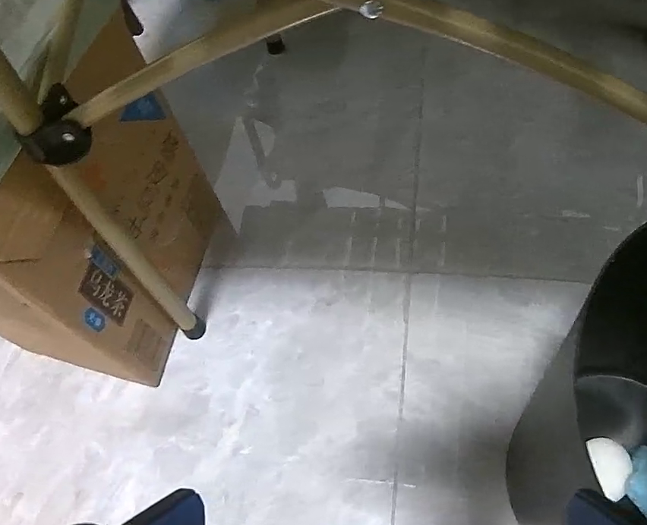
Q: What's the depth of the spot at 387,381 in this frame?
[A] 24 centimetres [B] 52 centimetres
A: B
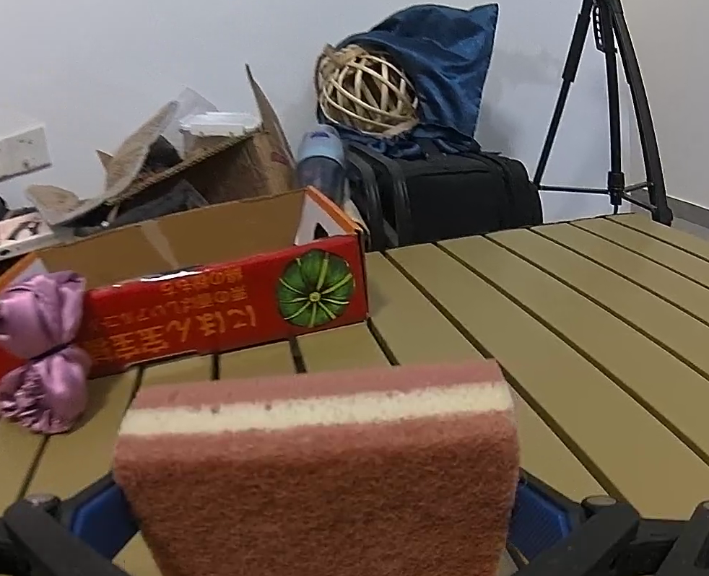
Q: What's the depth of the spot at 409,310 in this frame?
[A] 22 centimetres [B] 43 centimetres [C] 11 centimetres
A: B
